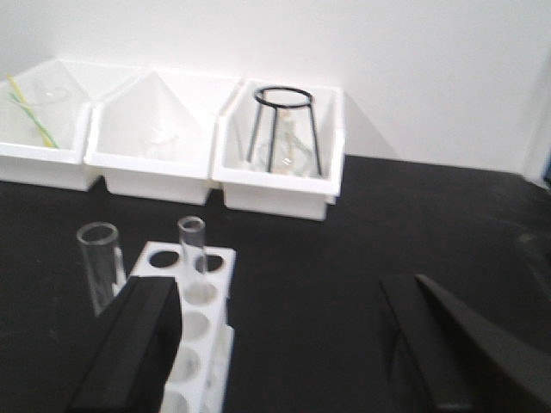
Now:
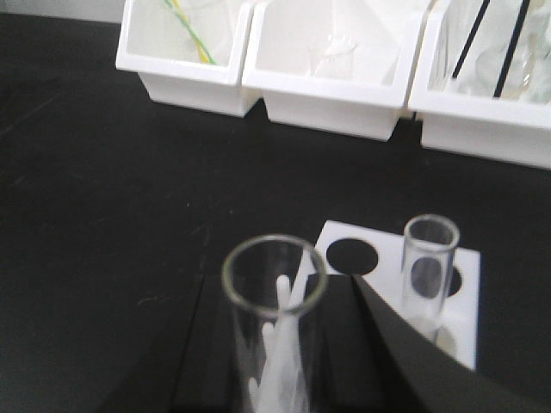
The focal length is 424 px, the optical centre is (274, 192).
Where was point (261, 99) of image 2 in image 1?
[101, 176]
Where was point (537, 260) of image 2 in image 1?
[293, 270]
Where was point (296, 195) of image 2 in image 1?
[132, 245]
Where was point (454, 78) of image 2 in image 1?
[248, 161]
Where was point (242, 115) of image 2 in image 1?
[85, 189]
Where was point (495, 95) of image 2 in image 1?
[269, 171]
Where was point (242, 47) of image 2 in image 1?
[84, 136]
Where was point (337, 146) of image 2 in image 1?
[165, 209]
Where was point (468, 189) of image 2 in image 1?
[255, 232]
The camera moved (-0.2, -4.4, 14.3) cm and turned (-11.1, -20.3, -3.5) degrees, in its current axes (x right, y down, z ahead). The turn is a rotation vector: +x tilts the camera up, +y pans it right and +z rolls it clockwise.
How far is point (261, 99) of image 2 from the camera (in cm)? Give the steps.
Match in image 1: (101, 176)
Lens distortion: small
With the camera's turn undone = (101, 176) rotated by (11.1, 20.3, 3.5) degrees = (262, 90)
Shift in y = 90 - 99 = -9 px, too small to triangulate
Depth ≈ 49.5 cm
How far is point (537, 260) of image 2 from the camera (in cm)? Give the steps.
Match in image 1: (293, 270)
Lens distortion: small
With the camera's turn undone = (293, 270) rotated by (11.1, 20.3, 3.5) degrees = (449, 195)
Shift in x = 449 - 537 = -88 px
Pixels from centre = 449 - 274 = 175 px
Depth = (focal length × move right - pixels from centre × move ahead) / shift = (424 × (-0.2) - 175 × 14.3) / (-88) = (-84.8 - 2502.5) / (-88) = -2587.3 / (-88) = 29.4 cm
